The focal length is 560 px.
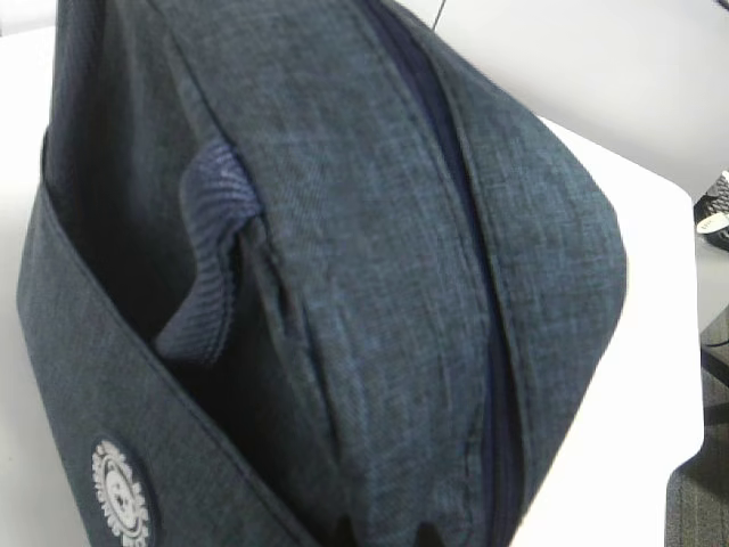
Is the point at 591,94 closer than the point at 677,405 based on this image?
No

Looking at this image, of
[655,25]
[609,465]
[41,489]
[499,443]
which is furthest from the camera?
[655,25]

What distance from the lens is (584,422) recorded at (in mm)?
353

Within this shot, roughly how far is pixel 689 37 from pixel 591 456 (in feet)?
1.51

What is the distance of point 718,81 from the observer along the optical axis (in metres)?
0.59

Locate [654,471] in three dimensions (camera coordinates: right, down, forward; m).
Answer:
(0.176, 0.132, 0.344)

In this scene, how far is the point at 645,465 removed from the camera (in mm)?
346

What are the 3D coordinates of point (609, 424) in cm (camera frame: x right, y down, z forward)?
(15.6, 10.8, 35.9)

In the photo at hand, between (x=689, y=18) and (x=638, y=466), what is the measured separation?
0.46 meters

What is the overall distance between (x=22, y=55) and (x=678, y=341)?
553mm

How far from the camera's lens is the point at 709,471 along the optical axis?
1238 mm

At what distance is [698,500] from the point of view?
1178mm

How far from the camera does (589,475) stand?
330 millimetres

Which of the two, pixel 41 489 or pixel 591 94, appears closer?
pixel 41 489

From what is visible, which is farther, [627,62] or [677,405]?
[627,62]

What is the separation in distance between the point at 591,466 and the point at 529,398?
0.785 feet

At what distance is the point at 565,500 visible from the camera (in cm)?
31.2

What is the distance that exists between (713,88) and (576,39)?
150mm

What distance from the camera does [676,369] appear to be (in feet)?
1.35

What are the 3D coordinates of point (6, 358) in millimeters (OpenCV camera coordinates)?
(-178, 51, 281)

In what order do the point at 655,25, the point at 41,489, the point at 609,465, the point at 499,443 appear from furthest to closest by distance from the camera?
the point at 655,25
the point at 609,465
the point at 41,489
the point at 499,443

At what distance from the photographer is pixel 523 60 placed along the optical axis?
0.65 meters

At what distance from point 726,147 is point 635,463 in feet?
1.45
